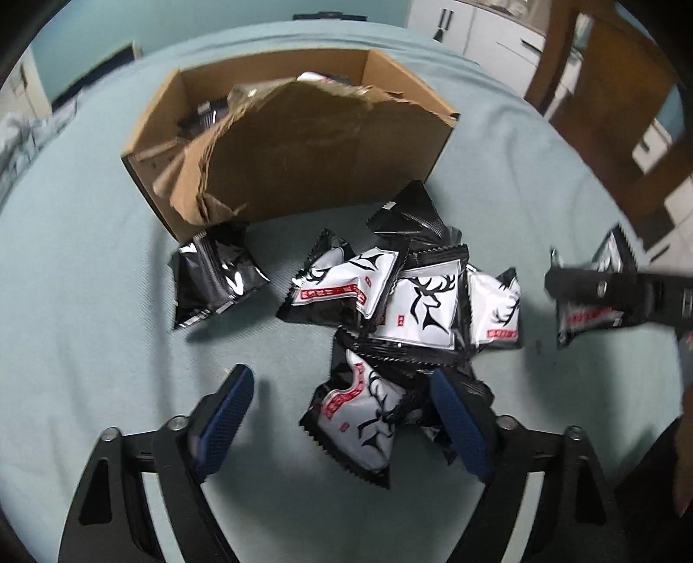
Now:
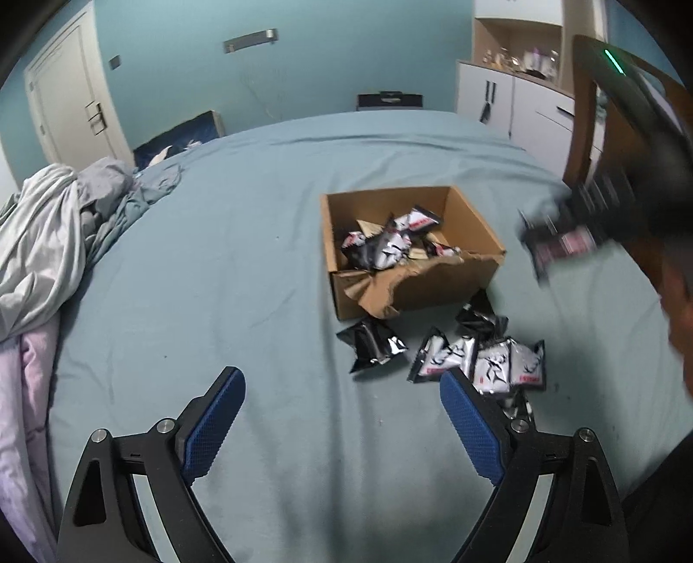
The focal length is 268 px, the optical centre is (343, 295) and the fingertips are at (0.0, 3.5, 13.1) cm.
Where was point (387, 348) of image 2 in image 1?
[233, 283]
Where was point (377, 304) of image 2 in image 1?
[190, 196]
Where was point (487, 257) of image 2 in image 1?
[424, 108]
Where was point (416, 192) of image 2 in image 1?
[315, 55]
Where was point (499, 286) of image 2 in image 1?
[446, 189]
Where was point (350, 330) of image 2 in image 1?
[174, 258]
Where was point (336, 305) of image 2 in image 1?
[162, 218]
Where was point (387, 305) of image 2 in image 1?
[200, 193]
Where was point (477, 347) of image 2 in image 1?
[402, 265]
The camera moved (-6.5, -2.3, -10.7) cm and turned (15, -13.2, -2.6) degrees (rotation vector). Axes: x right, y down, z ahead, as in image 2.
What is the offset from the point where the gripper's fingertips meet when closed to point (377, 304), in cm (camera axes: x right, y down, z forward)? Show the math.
In image 1: (190, 196)
Lens distortion: too large to triangulate
Depth ≈ 21.3 cm
Right of the camera = (x - centre x) · depth / focal length = (377 - 343) · 21.3 / 268 = 2.7 cm
Down from the camera = (y - centre y) · depth / focal length = (304 - 295) · 21.3 / 268 = 0.7 cm
Offset = (right, down, depth) - fingertips = (2.7, 0.7, 21.3) - (0.0, 3.5, 13.1) = (2.7, -2.8, 8.2) cm
Would closing now pinch that exact spot? no
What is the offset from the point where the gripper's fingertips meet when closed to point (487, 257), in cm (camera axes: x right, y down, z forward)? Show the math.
In image 1: (424, 108)
Lens distortion: too large to triangulate
Depth ≈ 21.2 cm
Right of the camera ≈ 12.8 cm
Down from the camera ≈ -3.4 cm
Offset = (right, down, depth) - fingertips = (12.8, -3.4, 21.2) - (0.0, 3.5, 13.1) = (12.8, -6.9, 8.1) cm
Would closing now pinch that exact spot? no
